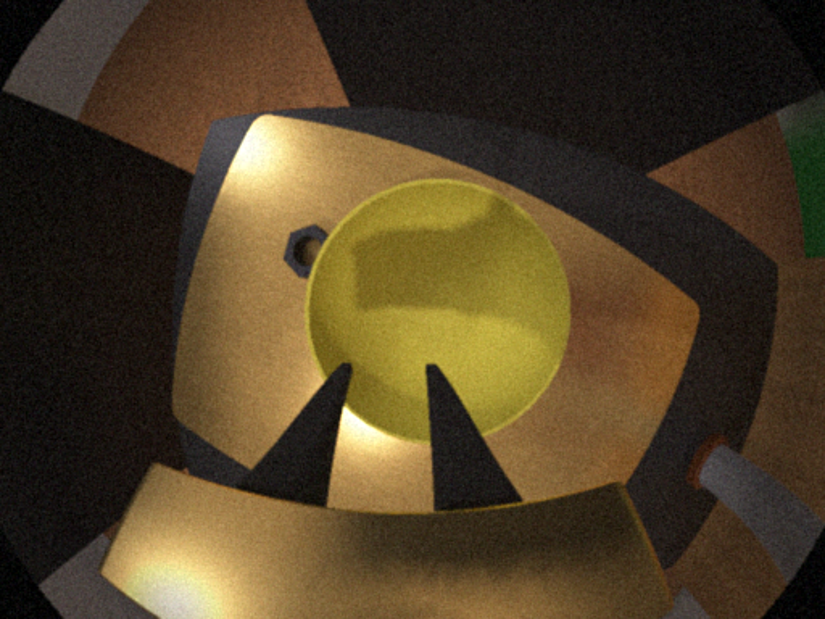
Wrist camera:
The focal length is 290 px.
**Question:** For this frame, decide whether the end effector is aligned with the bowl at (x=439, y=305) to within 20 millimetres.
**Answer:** No.

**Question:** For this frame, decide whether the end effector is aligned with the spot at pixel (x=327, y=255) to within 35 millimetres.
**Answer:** No.

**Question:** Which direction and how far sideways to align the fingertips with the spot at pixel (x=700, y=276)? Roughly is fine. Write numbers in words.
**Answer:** Three hundred fifty-four millimetres right.

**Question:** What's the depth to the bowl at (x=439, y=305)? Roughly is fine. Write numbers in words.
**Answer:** Two hundred thirty millimetres.

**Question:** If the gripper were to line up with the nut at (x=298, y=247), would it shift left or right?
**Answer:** Left.

